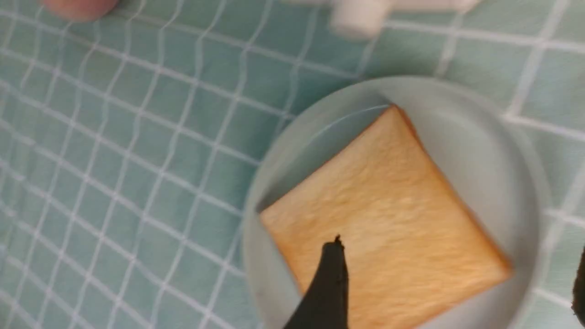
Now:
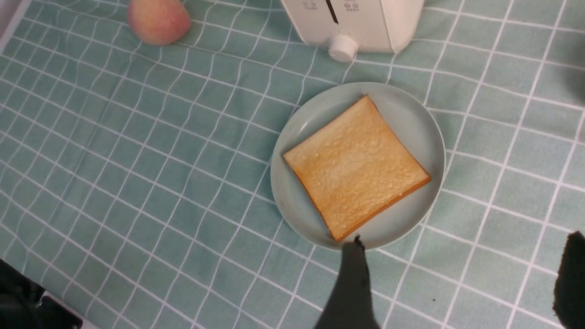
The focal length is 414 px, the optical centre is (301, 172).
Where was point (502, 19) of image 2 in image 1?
out of view
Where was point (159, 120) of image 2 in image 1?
[101, 138]
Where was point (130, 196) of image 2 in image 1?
[76, 254]
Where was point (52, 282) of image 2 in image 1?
out of view
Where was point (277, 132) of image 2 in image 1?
[257, 162]
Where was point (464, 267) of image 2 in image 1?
out of view
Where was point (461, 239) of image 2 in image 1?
out of view
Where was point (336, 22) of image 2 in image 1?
out of view
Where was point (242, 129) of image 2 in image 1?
[206, 156]
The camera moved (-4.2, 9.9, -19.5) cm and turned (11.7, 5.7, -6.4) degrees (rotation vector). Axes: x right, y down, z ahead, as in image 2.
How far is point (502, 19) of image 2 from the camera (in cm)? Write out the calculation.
In image 1: out of view, so can't triangulate
Estimated depth ≈ 44.5 cm
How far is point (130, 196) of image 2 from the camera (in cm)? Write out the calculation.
In image 1: (76, 254)
Lens distortion: small
Without the rotation = (76, 254) rotated by (-11.7, -5.7, 6.4) degrees = (-11, 323)
Parallax in x = -11 - 130 = -141 px
Pixels from centre = -11 - 301 = -312 px
Depth = (focal length * move right - pixels from centre * move ahead) / parallax = (414 * (-4.2) - (-312) * (-19.5)) / (-141) = (-1738.8 - 6084) / (-141) = -7822.8 / (-141) = 55.5 cm
